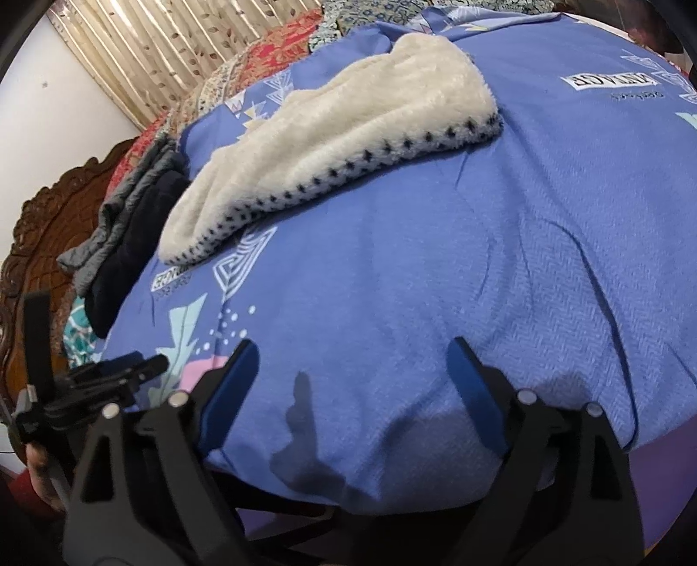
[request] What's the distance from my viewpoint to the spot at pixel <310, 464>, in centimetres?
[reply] 11.1 centimetres
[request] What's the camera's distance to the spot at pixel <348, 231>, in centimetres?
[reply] 17.9 centimetres
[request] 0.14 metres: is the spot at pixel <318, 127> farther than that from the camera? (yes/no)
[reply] Yes
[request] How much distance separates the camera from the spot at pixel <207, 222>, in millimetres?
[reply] 249 millimetres
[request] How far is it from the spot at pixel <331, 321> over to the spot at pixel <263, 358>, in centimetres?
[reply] 5.4 centimetres
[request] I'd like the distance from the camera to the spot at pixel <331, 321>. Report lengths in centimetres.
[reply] 14.7 centimetres
